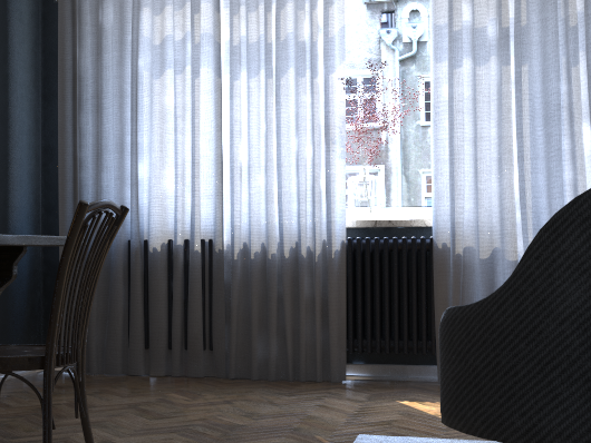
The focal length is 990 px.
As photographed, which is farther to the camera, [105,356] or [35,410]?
[105,356]

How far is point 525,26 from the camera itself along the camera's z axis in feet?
16.2

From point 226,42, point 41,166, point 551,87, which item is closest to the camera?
point 551,87

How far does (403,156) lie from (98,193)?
1681 millimetres

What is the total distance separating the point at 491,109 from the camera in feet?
16.4

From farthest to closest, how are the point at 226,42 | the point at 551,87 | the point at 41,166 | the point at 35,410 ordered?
the point at 41,166 → the point at 226,42 → the point at 551,87 → the point at 35,410

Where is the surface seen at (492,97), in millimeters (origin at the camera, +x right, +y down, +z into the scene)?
(966, -615, 5012)

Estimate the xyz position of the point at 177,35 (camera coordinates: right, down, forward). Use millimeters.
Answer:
(-638, -1013, 5328)

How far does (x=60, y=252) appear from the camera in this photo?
5398 mm

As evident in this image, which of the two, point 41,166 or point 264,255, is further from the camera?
point 41,166

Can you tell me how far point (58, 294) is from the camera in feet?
8.36

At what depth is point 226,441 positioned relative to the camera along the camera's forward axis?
350 centimetres

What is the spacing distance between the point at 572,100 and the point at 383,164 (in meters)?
1.07

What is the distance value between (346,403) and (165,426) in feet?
3.14

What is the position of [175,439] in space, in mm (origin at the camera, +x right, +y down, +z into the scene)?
(-430, 784, 3525)

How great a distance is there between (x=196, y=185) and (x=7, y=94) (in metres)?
1.15

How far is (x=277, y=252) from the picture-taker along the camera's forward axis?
204 inches

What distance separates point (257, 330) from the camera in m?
5.16

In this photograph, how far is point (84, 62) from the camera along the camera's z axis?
5467 millimetres

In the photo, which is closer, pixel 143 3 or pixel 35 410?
pixel 35 410

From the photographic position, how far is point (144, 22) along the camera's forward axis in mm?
5405

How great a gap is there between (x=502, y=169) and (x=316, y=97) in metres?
0.99

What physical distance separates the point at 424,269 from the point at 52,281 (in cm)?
212
